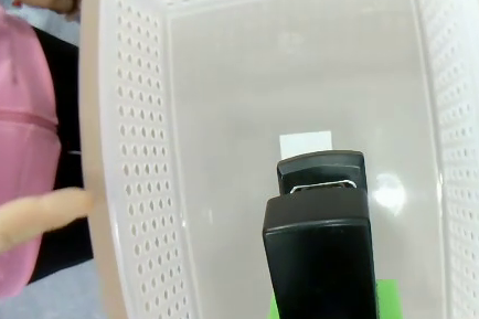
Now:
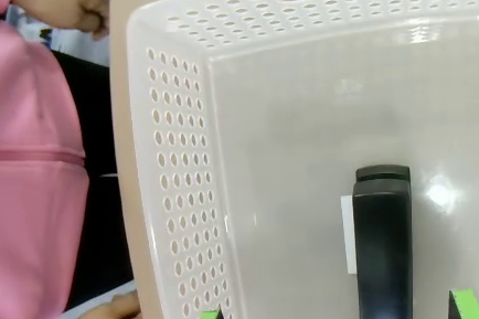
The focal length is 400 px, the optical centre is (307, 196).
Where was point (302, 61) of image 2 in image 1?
[250, 18]
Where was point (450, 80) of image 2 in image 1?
[381, 34]
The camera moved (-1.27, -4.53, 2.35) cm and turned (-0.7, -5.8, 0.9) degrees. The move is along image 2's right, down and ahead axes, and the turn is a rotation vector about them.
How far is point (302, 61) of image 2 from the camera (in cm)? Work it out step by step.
Same point in image 1: (250, 18)
Lens distortion: too large to triangulate
Depth ≈ 24.6 cm
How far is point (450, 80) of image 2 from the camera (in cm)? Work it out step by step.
Same point in image 1: (381, 34)
Lens distortion: too large to triangulate
Depth ≈ 22.9 cm
